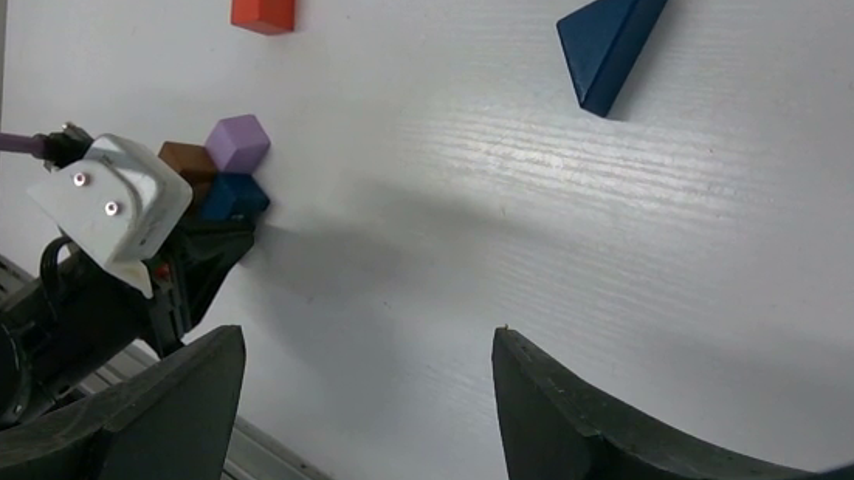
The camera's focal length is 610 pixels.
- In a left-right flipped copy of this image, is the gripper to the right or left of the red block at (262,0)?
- Left
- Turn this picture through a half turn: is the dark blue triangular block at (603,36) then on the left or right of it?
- Left
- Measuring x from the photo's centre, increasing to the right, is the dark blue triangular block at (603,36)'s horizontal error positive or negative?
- Positive
